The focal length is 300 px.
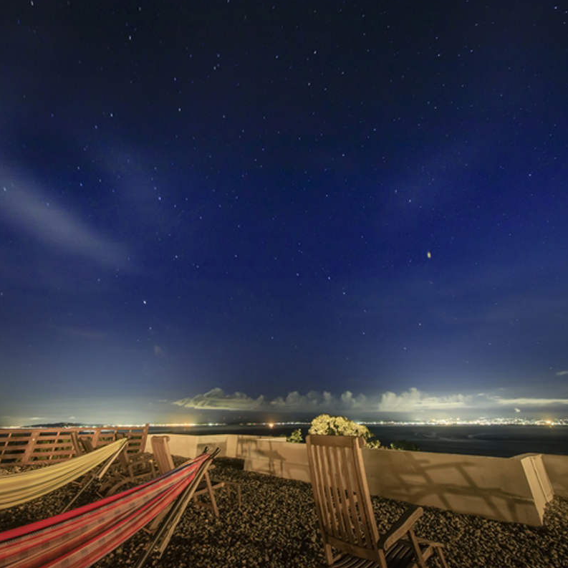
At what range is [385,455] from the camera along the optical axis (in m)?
5.25

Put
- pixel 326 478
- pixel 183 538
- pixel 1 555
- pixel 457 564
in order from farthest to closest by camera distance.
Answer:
pixel 183 538
pixel 457 564
pixel 326 478
pixel 1 555

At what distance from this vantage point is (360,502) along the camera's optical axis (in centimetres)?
210

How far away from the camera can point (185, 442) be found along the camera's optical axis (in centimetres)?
1052

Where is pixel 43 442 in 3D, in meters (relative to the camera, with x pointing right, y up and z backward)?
(-7.40, -4.93, -9.28)

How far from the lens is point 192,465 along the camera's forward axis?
3.34 m

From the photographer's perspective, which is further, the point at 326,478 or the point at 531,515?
the point at 531,515

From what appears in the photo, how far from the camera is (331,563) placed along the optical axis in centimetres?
231

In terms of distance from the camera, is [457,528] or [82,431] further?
[82,431]

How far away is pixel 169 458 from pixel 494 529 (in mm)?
4540

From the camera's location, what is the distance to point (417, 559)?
2.20 meters

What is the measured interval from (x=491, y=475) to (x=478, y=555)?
128 centimetres

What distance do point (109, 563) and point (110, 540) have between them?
1.69 metres

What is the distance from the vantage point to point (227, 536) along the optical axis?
12.3ft

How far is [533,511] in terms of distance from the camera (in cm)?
384

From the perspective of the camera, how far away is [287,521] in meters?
4.24

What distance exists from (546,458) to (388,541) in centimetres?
493

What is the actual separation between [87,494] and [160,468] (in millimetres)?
2346

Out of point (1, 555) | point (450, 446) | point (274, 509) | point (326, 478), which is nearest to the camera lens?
point (1, 555)

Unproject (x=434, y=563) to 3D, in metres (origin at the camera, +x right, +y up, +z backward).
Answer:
(1.56, -2.92, -3.11)

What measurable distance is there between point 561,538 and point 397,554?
9.07 ft

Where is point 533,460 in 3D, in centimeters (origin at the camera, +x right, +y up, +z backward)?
(387, -275, -463)

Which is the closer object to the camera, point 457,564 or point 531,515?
point 457,564
